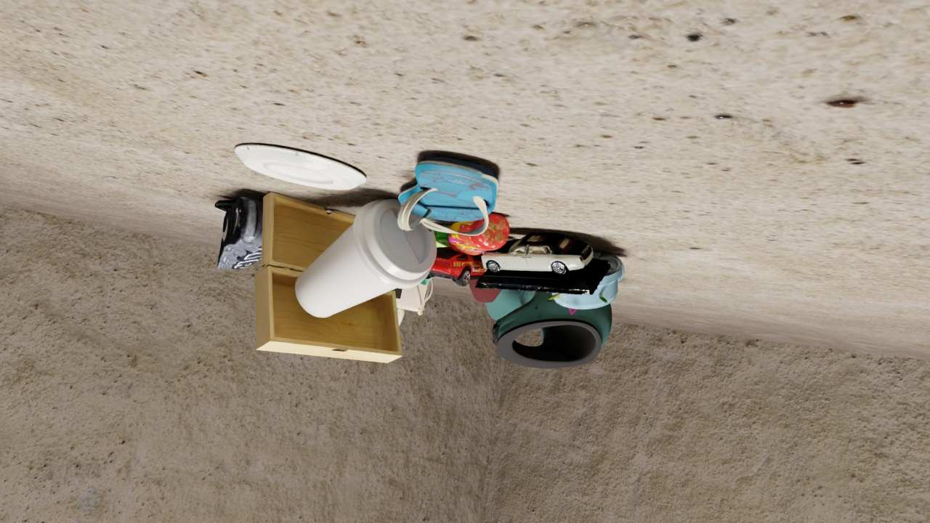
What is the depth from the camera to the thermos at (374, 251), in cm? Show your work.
Edge pixels: (400, 206), (304, 311)
Actual size across the line of sight ≈ 20.7 cm
Apparent size = sqrt((400 - 304)^2 + (311 - 206)^2) = 142 px
Focal length ≈ 670 px
Distance from the camera = focal length * actual size / apparent size = 670 * 20.7 / 142 = 97.7 cm
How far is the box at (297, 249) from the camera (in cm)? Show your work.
Edge pixels: (317, 205), (317, 356)
Actual size across the line of sight ≈ 25.0 cm
Apparent size = 356 - 205 = 151 px
Distance from the camera = focal length * actual size / apparent size = 670 * 25.0 / 151 = 110.9 cm
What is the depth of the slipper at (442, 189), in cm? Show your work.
Edge pixels: (398, 196), (497, 196)
Actual size across the line of sight ≈ 11.4 cm
Apparent size = 497 - 398 = 99 px
Distance from the camera = focal length * actual size / apparent size = 670 * 11.4 / 99 = 77.2 cm
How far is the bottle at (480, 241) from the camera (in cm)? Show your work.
Edge pixels: (449, 243), (509, 227)
Actual size across the line of sight ≈ 9.0 cm
Apparent size = sqrt((509 - 449)^2 + (243 - 227)^2) = 62 px
Distance from the camera = focal length * actual size / apparent size = 670 * 9.0 / 62 = 97.3 cm
